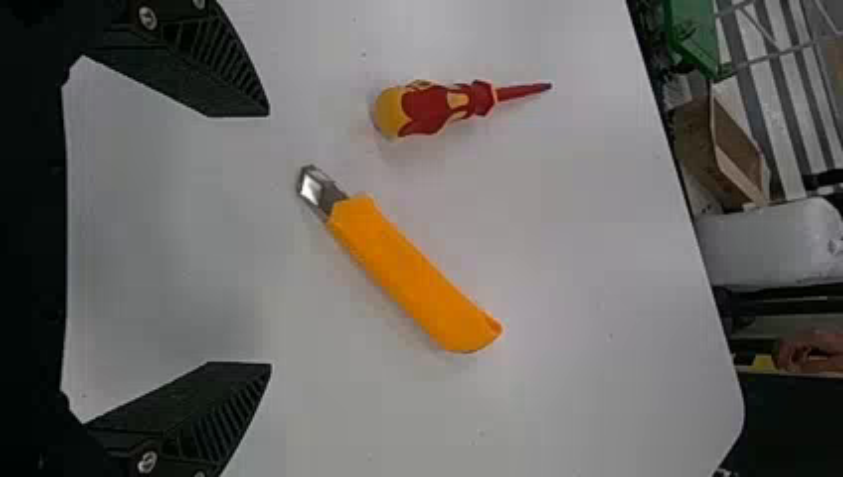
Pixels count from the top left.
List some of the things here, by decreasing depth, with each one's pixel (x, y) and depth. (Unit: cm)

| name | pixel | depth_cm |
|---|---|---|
| cardboard box | [710, 144] | 214.4 |
| green plastic object | [688, 24] | 205.7 |
| white plastic container | [800, 243] | 181.0 |
| orange utility knife | [454, 322] | 25.0 |
| red yellow screwdriver | [418, 108] | 24.7 |

